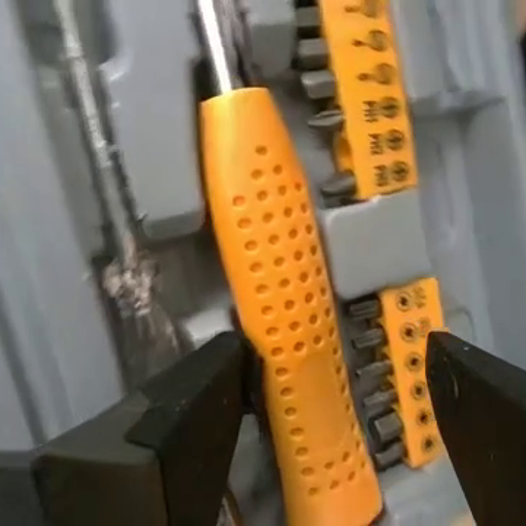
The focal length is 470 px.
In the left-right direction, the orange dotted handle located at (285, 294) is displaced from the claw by 1 cm to the left.
